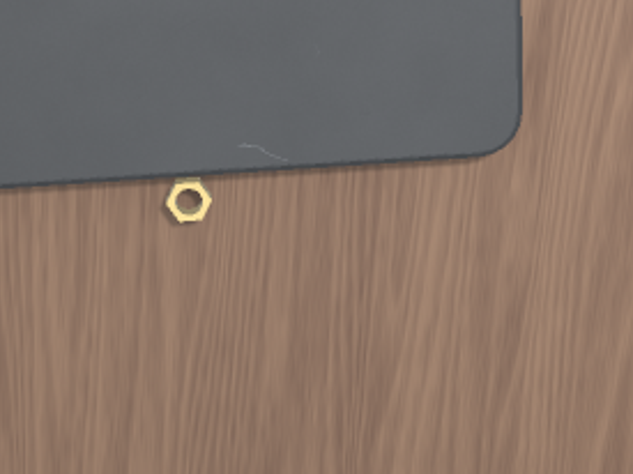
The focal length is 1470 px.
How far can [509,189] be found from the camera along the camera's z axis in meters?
0.369

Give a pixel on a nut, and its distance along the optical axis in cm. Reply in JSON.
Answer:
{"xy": [189, 212], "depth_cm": 36.0}

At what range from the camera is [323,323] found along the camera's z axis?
37.6 cm

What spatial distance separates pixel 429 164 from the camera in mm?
365

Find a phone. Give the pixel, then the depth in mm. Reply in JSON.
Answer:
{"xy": [185, 12], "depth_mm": 339}

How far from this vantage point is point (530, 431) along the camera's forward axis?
0.390 m
